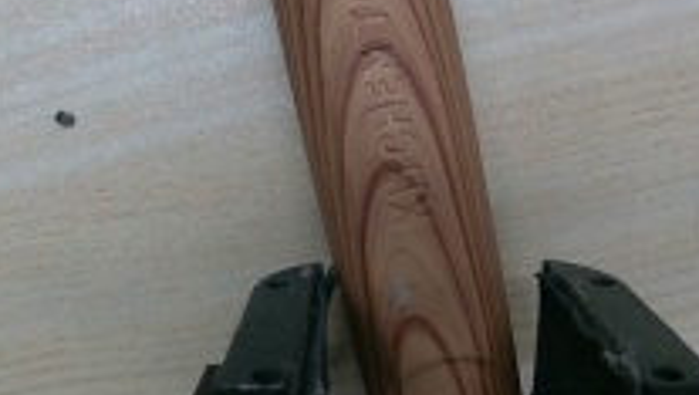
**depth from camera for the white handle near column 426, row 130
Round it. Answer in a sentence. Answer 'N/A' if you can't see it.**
N/A

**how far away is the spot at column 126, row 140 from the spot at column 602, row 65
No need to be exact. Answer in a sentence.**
My estimate is 72 millimetres.

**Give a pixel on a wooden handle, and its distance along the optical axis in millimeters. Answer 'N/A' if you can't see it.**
column 413, row 187, 98 millimetres

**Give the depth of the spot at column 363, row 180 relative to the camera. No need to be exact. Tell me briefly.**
About 99 millimetres.

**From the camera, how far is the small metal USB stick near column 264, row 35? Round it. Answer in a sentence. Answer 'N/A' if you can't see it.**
N/A

